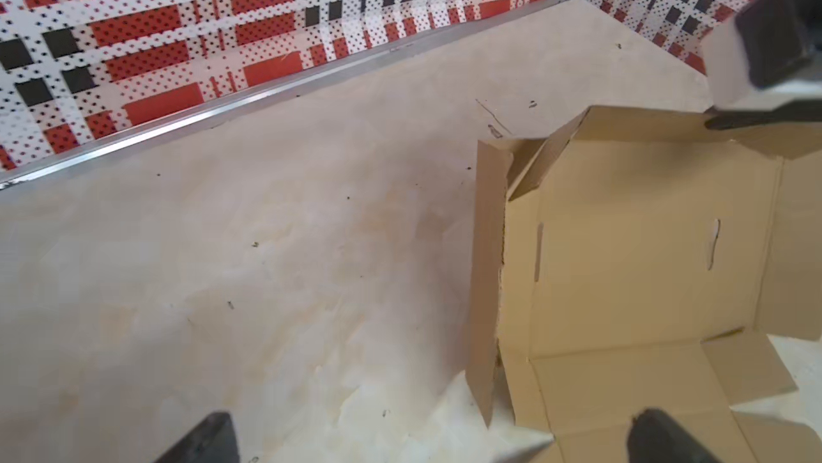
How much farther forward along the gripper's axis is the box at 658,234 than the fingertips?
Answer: 20.5 centimeters
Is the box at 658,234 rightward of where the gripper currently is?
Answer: yes
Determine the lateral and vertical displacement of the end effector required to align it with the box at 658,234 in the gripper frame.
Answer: right: 16.6 centimeters, down: 8.0 centimeters
